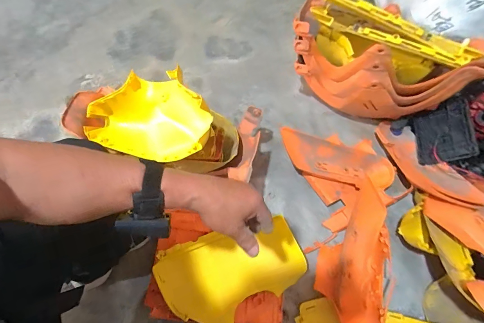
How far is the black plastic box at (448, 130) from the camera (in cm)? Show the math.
Endpoints: (451, 98), (467, 160)
Physical span ≈ 17.6 cm
Span in the image = √((467 − 451)² + (160 − 98)²) = 64 px
Focal length ≈ 290 px
Depth = focal length × physical span / span in the image = 290 × 17.6 / 64 = 79.8 cm
